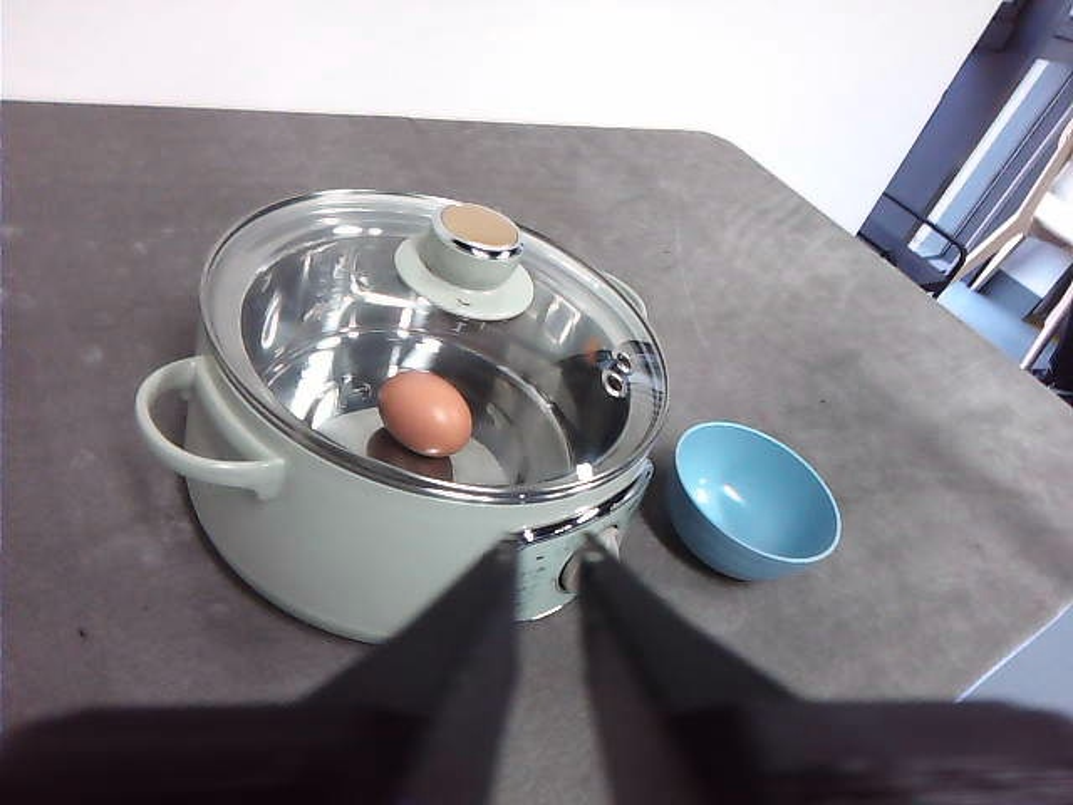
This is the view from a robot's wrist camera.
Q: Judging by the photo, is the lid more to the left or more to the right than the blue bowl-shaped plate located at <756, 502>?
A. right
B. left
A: B
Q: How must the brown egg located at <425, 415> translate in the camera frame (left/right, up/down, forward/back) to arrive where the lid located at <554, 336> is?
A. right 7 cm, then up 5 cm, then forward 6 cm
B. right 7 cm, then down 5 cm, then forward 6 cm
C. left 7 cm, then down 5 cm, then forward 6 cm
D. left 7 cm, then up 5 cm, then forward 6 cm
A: A
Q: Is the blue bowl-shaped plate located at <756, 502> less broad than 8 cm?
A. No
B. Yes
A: A
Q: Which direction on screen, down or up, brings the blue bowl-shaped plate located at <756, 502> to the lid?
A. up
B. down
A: A
